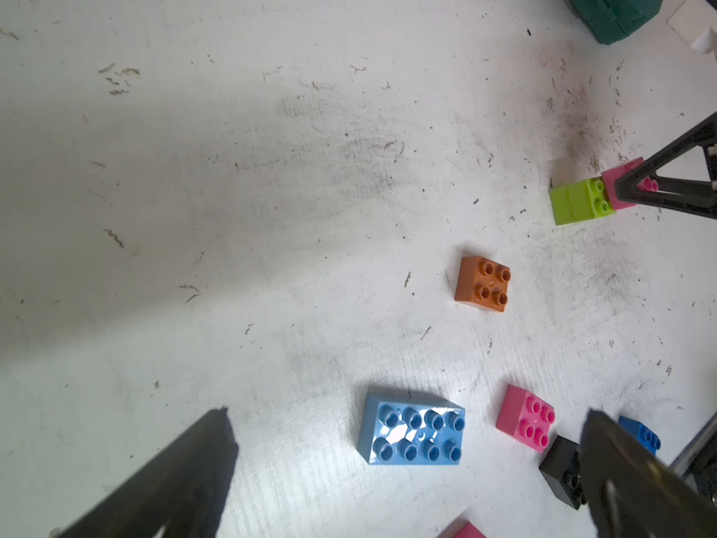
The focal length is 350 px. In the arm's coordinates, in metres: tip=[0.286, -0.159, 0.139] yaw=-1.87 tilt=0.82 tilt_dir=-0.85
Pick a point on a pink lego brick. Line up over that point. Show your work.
Pink lego brick: pixel (526, 419)
Where the gripper would land: (299, 365)
Offset right in the image ~ 0.158 m
Offset up in the image ~ -0.044 m
Image right, in the arm's axes = (cos(yaw), sin(yaw)) = (cos(-1.87), sin(-1.87)) = (-0.295, -0.956)
Image up, in the arm's axes = (-sin(yaw), cos(yaw)) = (0.956, -0.295)
Move = offset right * image right + offset up * image up = 0.158 * (-0.295, -0.956) + (-0.044) * (0.956, -0.295) = (-0.089, -0.138) m
Goal = tip + move = (0.286, -0.159) + (-0.089, -0.138) = (0.197, -0.297) m
Distance to move = sqrt((-0.089)**2 + (-0.138)**2) = 0.164 m
Lined up before moving (within 0.02 m)? 0.164 >= 0.02, so no
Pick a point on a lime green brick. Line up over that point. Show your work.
Lime green brick: pixel (578, 200)
Where the gripper would land: (299, 365)
Offset right in the image ~ 0.224 m
Offset up in the image ~ 0.114 m
Image right, in the arm's axes = (cos(yaw), sin(yaw)) = (cos(-1.87), sin(-1.87)) = (-0.295, -0.956)
Image up, in the arm's axes = (-sin(yaw), cos(yaw)) = (0.956, -0.295)
Move = offset right * image right + offset up * image up = 0.224 * (-0.295, -0.956) + 0.114 * (0.956, -0.295) = (0.043, -0.248) m
Goal = tip + move = (0.286, -0.159) + (0.043, -0.248) = (0.329, -0.407) m
Distance to move = sqrt(0.043**2 + (-0.248)**2) = 0.252 m
Lined up before moving (within 0.02 m)? 0.252 >= 0.02, so no
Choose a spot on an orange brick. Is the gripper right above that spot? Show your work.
Orange brick: pixel (484, 277)
Where the gripper would land: (299, 365)
Offset right in the image ~ 0.121 m
Offset up in the image ~ 0.050 m
Image right, in the arm's axes = (cos(yaw), sin(yaw)) = (cos(-1.87), sin(-1.87)) = (-0.295, -0.956)
Image up, in the arm's axes = (-sin(yaw), cos(yaw)) = (0.956, -0.295)
Move = offset right * image right + offset up * image up = 0.121 * (-0.295, -0.956) + 0.050 * (0.956, -0.295) = (0.012, -0.130) m
Goal = tip + move = (0.286, -0.159) + (0.012, -0.130) = (0.298, -0.289) m
Distance to move = sqrt(0.012**2 + (-0.130)**2) = 0.131 m
Lined up (within 0.02 m)? 0.131 >= 0.02, so no
